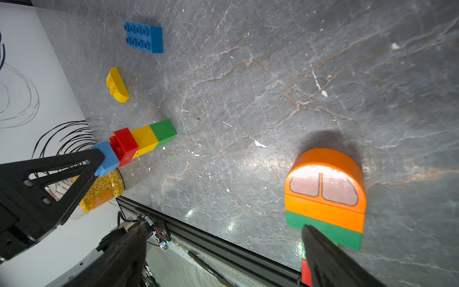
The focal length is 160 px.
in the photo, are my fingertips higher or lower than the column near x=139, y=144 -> Lower.
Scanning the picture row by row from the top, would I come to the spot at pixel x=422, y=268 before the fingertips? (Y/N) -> N.
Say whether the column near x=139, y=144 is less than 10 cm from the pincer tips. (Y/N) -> N.
